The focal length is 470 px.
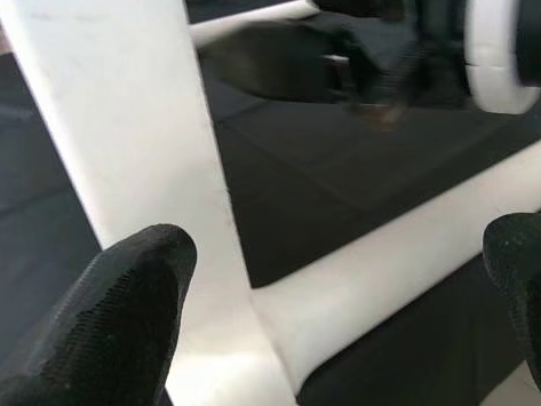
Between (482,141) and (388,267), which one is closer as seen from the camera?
(388,267)

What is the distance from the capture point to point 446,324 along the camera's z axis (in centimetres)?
24.9

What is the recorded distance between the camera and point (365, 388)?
0.233m

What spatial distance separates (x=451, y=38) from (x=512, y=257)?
0.280ft

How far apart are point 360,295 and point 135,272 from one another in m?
0.160

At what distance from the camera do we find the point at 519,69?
137mm

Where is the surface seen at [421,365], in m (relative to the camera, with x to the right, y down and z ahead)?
(0.083, 0.089, 0.252)

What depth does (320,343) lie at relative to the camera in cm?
21.1

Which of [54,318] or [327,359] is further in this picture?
[327,359]

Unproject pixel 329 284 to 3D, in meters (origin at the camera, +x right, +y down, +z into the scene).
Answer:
(0.028, 0.038, 0.221)

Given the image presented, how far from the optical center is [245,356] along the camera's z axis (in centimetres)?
19.5

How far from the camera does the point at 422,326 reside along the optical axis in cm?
23.9

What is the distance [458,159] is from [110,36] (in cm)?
24.9

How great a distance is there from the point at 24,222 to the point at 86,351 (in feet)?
1.060

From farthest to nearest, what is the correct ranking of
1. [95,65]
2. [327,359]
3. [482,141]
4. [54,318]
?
[482,141] > [327,359] > [95,65] > [54,318]

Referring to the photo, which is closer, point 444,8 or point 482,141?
point 444,8

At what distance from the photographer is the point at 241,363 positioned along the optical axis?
7.63 inches

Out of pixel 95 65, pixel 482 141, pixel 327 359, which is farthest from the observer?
pixel 482 141

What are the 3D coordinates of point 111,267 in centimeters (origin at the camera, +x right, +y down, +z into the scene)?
(-2.5, 1.0, 7.8)

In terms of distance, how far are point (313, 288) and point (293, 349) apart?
2.9 cm

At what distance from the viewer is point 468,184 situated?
266 millimetres

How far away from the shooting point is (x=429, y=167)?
0.306 m
